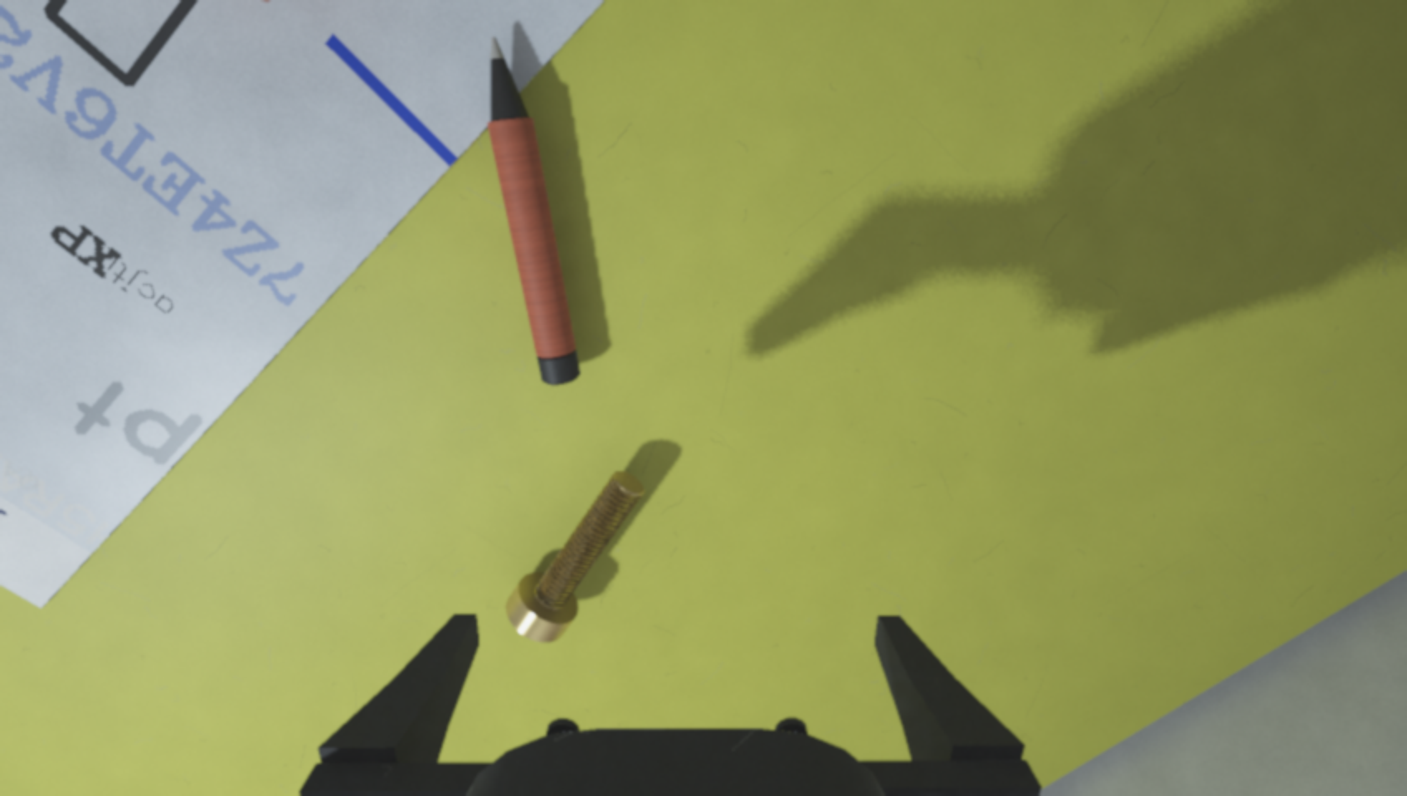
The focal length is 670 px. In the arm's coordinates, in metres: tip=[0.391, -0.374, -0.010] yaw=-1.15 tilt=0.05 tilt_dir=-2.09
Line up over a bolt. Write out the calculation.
Bolt: pixel (551, 596)
Going straight down, the gripper lands at: (674, 463)
Error right in the picture ≈ -0.040 m
Error up in the picture ≈ -0.041 m
Picture right, in the arm's axes = (cos(yaw), sin(yaw)) = (cos(-1.15), sin(-1.15)) = (0.408, -0.913)
Picture up, in the arm's axes = (-sin(yaw), cos(yaw)) = (0.913, 0.408)
Move = error right * picture right + error up * picture up = -0.040 * (0.408, -0.913) + (-0.041) * (0.913, 0.408) = (-0.054, 0.020) m
Goal = tip + move = (0.391, -0.374) + (-0.054, 0.020) = (0.337, -0.354) m
Distance to move = sqrt((-0.054)^2 + 0.020^2) = 0.058 m
Lined up already (within 0.02 m)? 0.058 >= 0.02, so no
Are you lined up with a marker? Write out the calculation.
Marker: pixel (530, 226)
Going straight down, the gripper lands at: (674, 463)
Error right in the picture ≈ -0.039 m
Error up in the picture ≈ 0.079 m
Picture right, in the arm's axes = (cos(yaw), sin(yaw)) = (cos(-1.15), sin(-1.15)) = (0.408, -0.913)
Picture up, in the arm's axes = (-sin(yaw), cos(yaw)) = (0.913, 0.408)
Move = error right * picture right + error up * picture up = -0.039 * (0.408, -0.913) + 0.079 * (0.913, 0.408) = (0.056, 0.068) m
Goal = tip + move = (0.391, -0.374) + (0.056, 0.068) = (0.447, -0.306) m
Distance to move = sqrt(0.056^2 + 0.068^2) = 0.088 m
Lined up (within 0.02 m)? 0.088 >= 0.02, so no
